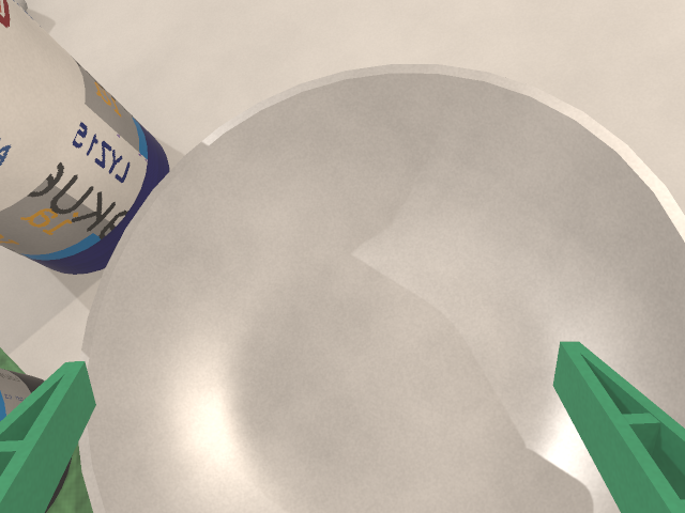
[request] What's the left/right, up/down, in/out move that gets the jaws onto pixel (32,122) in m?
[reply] 0.076 left; 0.022 up; 0.080 forward
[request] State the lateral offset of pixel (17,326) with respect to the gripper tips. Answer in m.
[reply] 0.108 left
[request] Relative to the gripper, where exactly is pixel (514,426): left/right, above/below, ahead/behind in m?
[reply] 0.049 right; 0.048 down; 0.039 forward
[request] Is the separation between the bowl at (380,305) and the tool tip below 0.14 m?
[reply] Yes.
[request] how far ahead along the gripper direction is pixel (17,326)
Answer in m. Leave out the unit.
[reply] 0.105
